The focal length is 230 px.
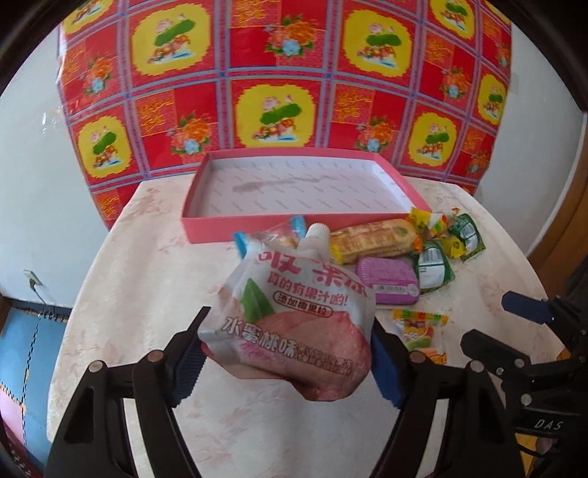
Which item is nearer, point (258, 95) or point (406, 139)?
point (258, 95)

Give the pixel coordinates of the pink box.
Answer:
(263,227)

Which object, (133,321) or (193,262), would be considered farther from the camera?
(193,262)

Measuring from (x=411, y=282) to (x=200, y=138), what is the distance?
1.081 feet

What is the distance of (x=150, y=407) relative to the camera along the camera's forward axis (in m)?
0.045

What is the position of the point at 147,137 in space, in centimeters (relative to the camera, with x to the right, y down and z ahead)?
(-21.2, -17.5, 26.8)

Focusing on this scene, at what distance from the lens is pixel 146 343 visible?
0.139m

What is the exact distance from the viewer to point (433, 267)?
0.176 meters

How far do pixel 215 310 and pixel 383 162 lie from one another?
0.343 meters

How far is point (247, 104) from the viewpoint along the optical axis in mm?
266

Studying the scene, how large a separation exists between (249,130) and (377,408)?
0.356m

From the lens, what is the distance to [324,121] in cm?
29.7

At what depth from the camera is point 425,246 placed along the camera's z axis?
18.5cm

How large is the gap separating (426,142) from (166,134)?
0.445 meters

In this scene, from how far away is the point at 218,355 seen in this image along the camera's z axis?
77 mm

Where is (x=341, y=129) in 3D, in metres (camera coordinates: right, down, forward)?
(0.089, -0.190, 0.307)

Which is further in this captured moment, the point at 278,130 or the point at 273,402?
the point at 278,130

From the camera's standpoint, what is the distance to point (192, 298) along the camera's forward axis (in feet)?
0.564
